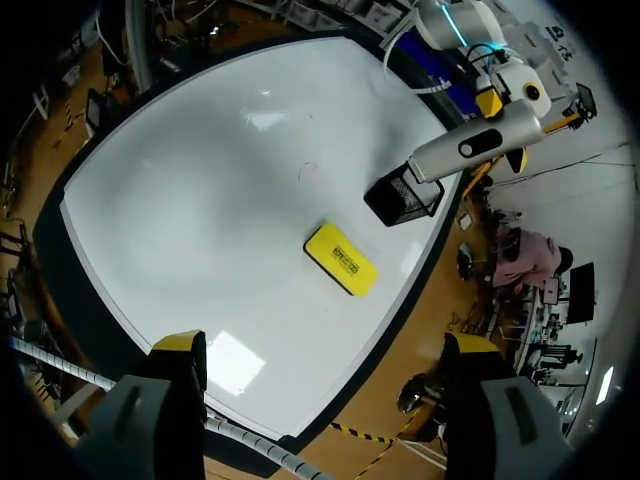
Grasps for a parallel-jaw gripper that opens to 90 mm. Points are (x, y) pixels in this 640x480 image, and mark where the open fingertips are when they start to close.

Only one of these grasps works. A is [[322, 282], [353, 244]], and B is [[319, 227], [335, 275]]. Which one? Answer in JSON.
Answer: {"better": "A", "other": "finger_hits_object"}

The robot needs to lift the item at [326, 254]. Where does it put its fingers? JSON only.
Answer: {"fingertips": [[319, 286], [355, 241]]}

